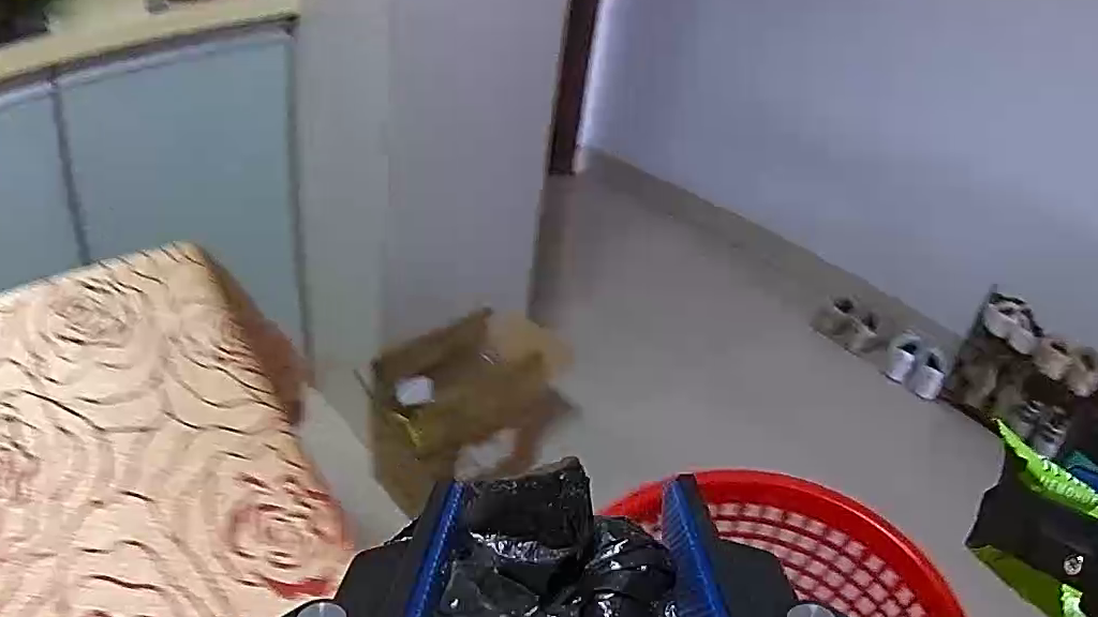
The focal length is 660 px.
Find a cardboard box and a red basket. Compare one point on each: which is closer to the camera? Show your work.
Cardboard box: pixel (463, 391), depth ≈ 103.0 cm
Red basket: pixel (870, 568), depth ≈ 30.6 cm
Comparison: 30.6 < 103.0
Answer: red basket
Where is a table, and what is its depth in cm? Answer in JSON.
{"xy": [109, 396], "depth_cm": 29.5}
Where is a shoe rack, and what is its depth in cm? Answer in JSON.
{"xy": [1053, 374], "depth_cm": 128.2}
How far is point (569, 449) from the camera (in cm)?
126.2
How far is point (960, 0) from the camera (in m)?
1.323
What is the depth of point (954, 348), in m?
1.614
